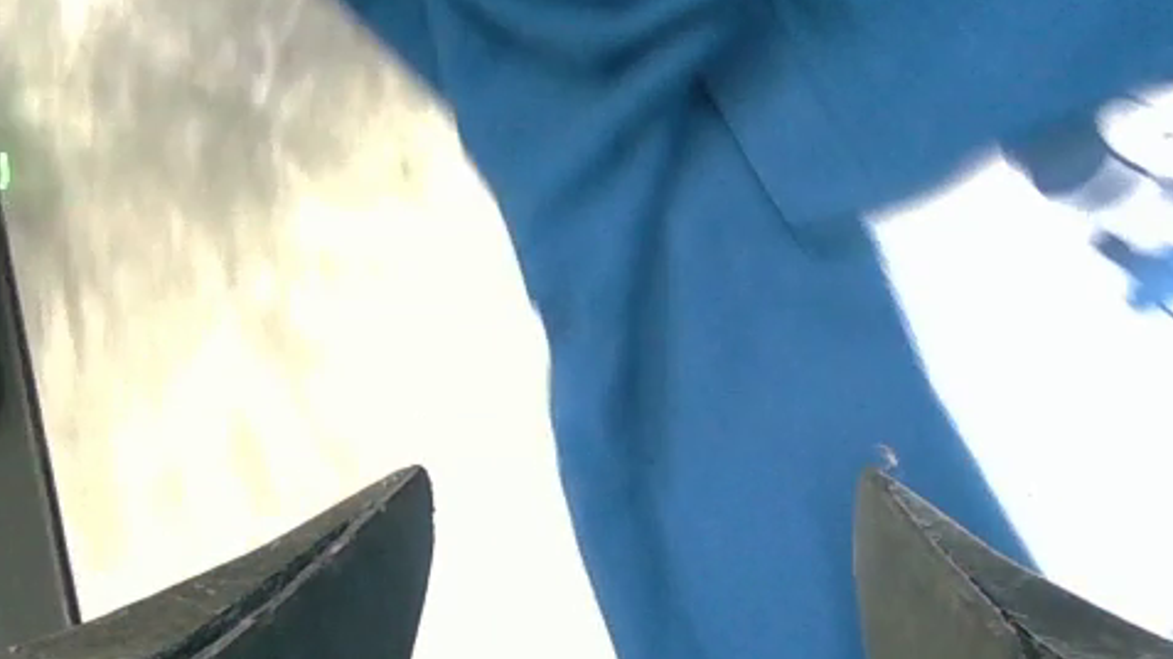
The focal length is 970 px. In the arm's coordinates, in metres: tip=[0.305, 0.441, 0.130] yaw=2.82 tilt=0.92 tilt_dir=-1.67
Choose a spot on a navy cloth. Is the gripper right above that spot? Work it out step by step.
Navy cloth: pixel (716, 20)
Spot straight below the gripper: (776, 450)
Gap right in the picture ≈ -0.012 m
Gap up in the picture ≈ 0.109 m
Picture right, in the arm's axes = (cos(yaw), sin(yaw)) = (cos(2.82), sin(2.82)) = (-0.949, 0.316)
Picture up, in the arm's axes = (-sin(yaw), cos(yaw)) = (-0.316, -0.949)
Move = gap right × picture right + gap up × picture up = -0.012 × (-0.949, 0.316) + 0.109 × (-0.316, -0.949) = (-0.023, -0.107) m
New position = tip + move = (0.305, 0.441) + (-0.023, -0.107) = (0.282, 0.334) m
Distance to move = √((-0.023)² + (-0.107)²) = 0.109 m
Lined up (within 0.02 m)? 0.109 ≥ 0.02, so no
